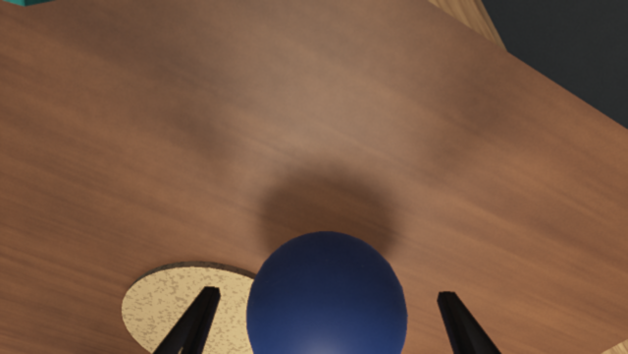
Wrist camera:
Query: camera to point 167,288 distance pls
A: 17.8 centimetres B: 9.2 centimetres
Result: A: 17.8 centimetres
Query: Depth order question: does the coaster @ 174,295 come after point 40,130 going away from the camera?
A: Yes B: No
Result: A: Yes
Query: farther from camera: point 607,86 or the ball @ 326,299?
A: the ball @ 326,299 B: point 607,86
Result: B: point 607,86
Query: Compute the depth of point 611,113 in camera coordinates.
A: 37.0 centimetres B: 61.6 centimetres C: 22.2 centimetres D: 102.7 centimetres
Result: D: 102.7 centimetres
